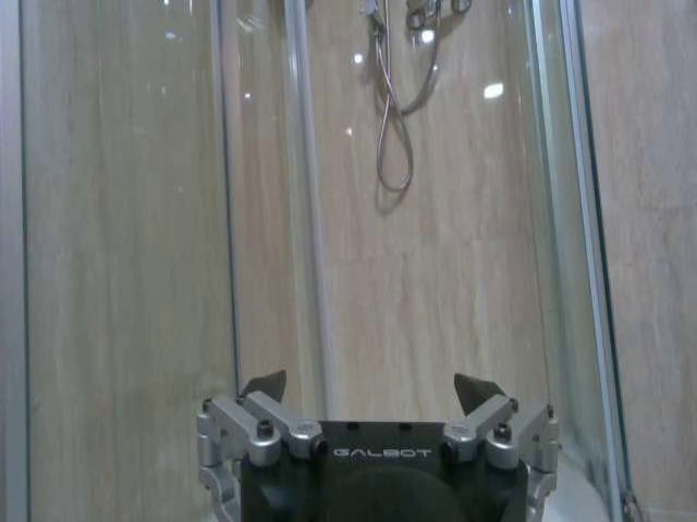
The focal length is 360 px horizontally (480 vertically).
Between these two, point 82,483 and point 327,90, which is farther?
point 327,90

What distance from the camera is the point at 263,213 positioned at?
1.05m

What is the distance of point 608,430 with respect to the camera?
0.60m

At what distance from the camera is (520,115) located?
1015 mm

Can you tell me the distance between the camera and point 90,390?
545 mm

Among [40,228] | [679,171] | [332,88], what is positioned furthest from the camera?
[332,88]

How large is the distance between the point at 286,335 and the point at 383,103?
63.0 centimetres

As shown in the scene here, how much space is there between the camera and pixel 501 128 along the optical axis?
40.39 inches

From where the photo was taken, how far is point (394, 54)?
3.728 feet

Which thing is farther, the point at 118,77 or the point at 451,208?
the point at 451,208

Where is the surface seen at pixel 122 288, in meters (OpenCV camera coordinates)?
(-0.379, 0.026, 0.591)

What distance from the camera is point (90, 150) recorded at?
570 millimetres

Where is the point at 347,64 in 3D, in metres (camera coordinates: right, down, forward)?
(-0.010, -0.504, 1.178)

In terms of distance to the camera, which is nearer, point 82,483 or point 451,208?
point 82,483

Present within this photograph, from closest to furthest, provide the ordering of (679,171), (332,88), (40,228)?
1. (40,228)
2. (679,171)
3. (332,88)

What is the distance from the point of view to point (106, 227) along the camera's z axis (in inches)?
22.92

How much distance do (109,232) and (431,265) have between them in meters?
0.79

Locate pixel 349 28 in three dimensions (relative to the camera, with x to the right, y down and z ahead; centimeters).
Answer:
(-0.7, -59.5, 117.9)

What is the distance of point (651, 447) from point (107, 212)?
1234 millimetres

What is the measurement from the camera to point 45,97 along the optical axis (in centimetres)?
52.0

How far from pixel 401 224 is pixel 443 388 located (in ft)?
1.26

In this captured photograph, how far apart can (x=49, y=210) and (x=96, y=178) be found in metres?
0.08

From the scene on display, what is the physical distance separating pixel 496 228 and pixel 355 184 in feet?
1.43
